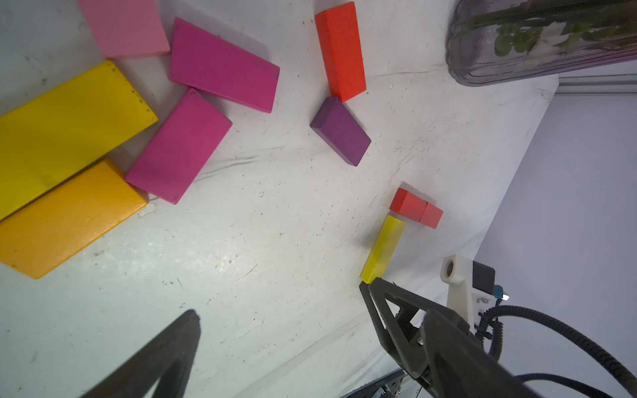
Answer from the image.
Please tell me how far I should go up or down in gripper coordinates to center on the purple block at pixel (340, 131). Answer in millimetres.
The TCP, moving up or down in the gripper's frame to center on the purple block at pixel (340, 131), needs to go 48 mm up.
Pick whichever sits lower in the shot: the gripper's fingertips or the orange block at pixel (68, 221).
In the shot, the gripper's fingertips appear lower than the orange block at pixel (68, 221).
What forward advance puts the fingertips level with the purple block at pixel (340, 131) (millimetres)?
Counting only the direction the gripper points, the purple block at pixel (340, 131) is ahead of the jaw tips by 130 mm.
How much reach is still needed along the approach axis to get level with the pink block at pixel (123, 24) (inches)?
Only counting the approach direction, the pink block at pixel (123, 24) is forward of the fingertip plane by 2.4 in.
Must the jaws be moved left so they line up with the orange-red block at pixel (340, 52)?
no
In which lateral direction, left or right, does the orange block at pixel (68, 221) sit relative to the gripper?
Aligning the TCP with the orange block at pixel (68, 221) requires a shift to the left.
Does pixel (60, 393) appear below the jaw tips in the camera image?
Yes.
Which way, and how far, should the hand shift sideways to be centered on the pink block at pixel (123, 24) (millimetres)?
The left/right gap between the gripper fingers and the pink block at pixel (123, 24) measures 87 mm to the left.
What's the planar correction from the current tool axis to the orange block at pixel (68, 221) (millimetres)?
To center the orange block at pixel (68, 221) on the tool axis, the gripper moves 123 mm to the left and 27 mm up.
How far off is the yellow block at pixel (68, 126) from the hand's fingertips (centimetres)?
Straight-line range from the fingertips to the yellow block at pixel (68, 126): 13.8 cm.
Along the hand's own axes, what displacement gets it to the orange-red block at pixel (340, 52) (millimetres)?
Measured from the fingertips in gripper coordinates, the orange-red block at pixel (340, 52) lies 21 mm to the right, 103 mm up and 133 mm forward.
